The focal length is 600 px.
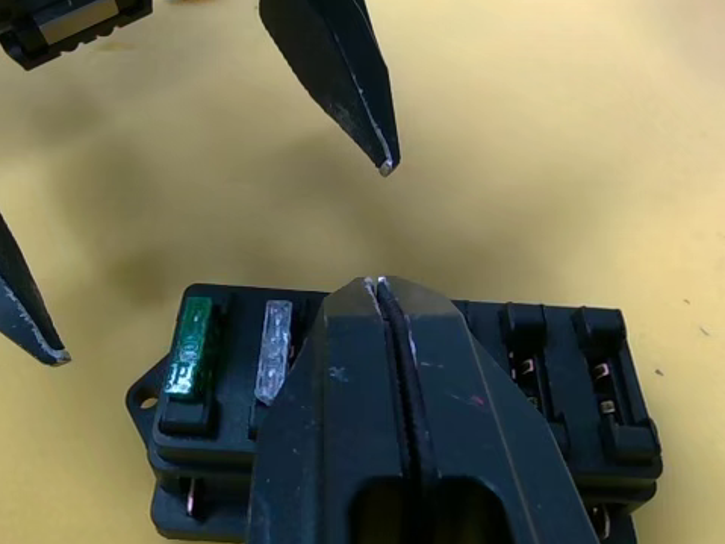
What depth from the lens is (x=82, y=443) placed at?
0.411 feet

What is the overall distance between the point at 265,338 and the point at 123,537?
5.0 centimetres

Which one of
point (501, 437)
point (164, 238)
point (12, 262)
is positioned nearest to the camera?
point (501, 437)

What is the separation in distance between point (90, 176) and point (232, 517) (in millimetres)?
106

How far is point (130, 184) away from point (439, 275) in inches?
3.59

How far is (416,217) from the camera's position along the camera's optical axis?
16.9cm

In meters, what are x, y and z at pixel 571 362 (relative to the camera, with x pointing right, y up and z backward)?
(0.042, -0.018, -0.122)

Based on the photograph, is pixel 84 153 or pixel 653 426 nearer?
pixel 653 426

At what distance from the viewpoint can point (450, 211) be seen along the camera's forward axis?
0.171 m

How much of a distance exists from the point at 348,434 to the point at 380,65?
87 mm

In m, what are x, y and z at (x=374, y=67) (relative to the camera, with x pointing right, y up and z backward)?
(0.002, 0.043, -0.124)

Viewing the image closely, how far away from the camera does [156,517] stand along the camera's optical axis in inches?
4.39

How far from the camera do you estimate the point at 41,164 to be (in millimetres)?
167

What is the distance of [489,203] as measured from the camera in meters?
0.174

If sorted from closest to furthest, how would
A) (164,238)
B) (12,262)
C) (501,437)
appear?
(501,437) → (12,262) → (164,238)

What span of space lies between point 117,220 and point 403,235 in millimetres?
79

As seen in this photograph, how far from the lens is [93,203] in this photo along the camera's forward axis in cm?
16.1

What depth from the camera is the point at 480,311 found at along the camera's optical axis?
12.5 cm

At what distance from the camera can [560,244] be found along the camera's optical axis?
0.551 feet

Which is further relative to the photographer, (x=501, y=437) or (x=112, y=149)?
(x=112, y=149)

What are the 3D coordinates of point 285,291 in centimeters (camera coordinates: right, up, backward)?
(-1.6, -0.4, -12.4)

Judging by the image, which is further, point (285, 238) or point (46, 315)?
point (285, 238)
